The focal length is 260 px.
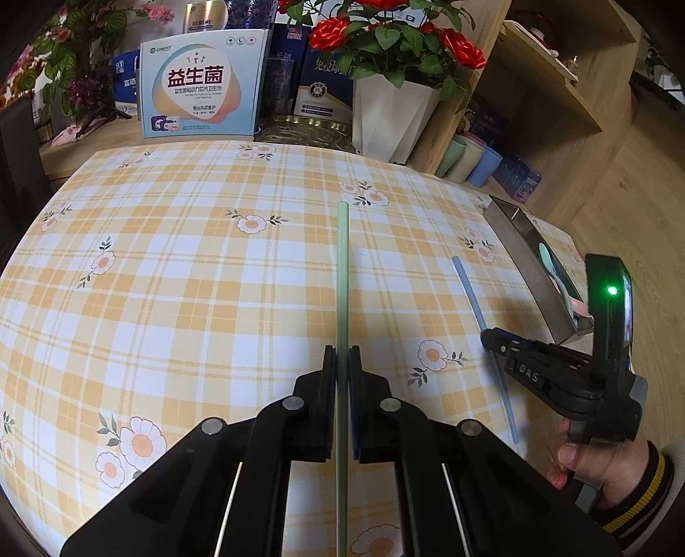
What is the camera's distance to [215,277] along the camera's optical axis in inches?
8.19

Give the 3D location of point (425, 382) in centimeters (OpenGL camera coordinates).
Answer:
(6.9, -7.9, -19.6)

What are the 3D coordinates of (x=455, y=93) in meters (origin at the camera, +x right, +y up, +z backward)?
(0.175, 0.292, -0.295)

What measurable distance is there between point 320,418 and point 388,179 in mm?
392

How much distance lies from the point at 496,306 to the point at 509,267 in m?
0.105

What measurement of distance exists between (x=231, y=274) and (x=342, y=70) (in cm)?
34.0

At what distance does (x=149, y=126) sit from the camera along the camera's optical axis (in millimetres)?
380

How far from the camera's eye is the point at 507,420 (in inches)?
7.29

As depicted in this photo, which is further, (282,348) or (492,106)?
(492,106)

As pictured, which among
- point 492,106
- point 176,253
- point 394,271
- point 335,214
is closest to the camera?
point 176,253

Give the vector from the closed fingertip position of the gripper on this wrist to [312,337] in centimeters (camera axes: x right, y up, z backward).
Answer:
(-2.1, -0.5, -6.8)

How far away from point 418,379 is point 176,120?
0.614 m

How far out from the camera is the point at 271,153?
0.366m

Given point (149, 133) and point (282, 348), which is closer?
point (282, 348)

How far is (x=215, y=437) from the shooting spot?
0.061m

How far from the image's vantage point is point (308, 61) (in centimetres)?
46.6

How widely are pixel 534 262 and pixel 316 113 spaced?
0.608m

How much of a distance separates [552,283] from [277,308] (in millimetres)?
347

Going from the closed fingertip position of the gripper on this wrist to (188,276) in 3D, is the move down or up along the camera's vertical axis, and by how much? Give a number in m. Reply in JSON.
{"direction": "up", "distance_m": 0.042}

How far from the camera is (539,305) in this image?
299 millimetres

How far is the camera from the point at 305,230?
0.271 m

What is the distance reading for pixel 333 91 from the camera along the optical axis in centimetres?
54.3

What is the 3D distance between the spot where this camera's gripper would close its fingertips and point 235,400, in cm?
8.5

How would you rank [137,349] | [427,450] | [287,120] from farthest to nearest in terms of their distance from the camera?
[287,120] → [137,349] → [427,450]

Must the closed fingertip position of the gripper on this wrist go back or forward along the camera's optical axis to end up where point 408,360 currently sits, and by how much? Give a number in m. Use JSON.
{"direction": "forward", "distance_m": 0.075}

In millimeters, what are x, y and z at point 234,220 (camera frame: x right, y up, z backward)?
(-111, 67, -255)

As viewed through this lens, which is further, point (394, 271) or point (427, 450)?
point (394, 271)
